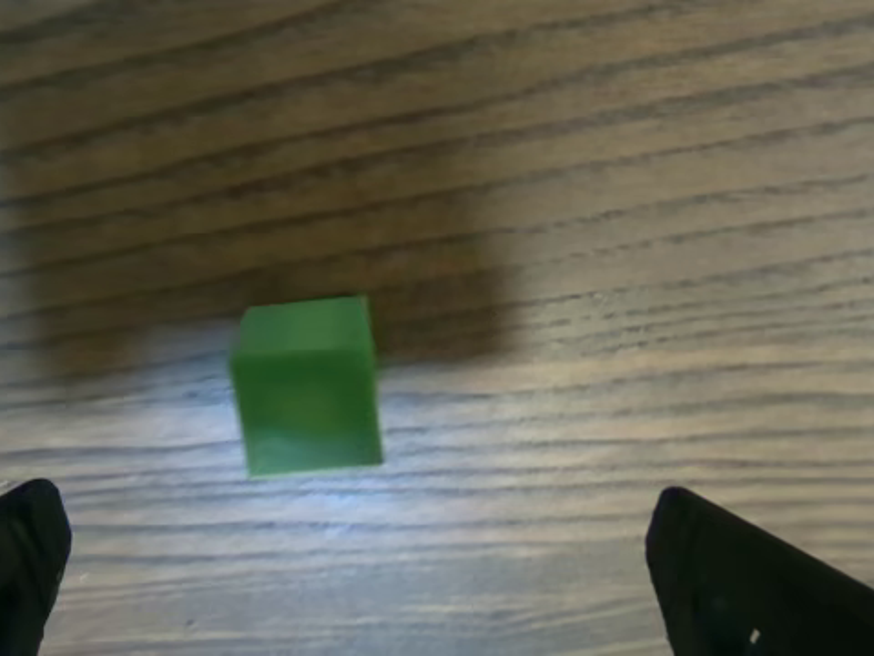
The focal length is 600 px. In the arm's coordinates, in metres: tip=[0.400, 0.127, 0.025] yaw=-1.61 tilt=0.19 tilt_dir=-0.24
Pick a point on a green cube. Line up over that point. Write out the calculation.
Green cube: pixel (304, 387)
Where the gripper would land: (353, 468)
Error right in the image ≈ -0.009 m
Error up in the image ≈ 0.017 m
Image right, in the arm's axes = (cos(yaw), sin(yaw)) = (cos(-1.61), sin(-1.61)) = (-0.039, -0.999)
Image up, in the arm's axes = (-sin(yaw), cos(yaw)) = (0.999, -0.039)
Move = error right * image right + error up * image up = -0.009 * (-0.039, -0.999) + 0.017 * (0.999, -0.039) = (0.017, 0.008) m
Goal = tip + move = (0.400, 0.127) + (0.017, 0.008) = (0.417, 0.135) m
Distance to move = sqrt(0.017^2 + 0.008^2) = 0.019 m
Already lined up (within 0.02 m)? 0.019 < 0.02, so yes
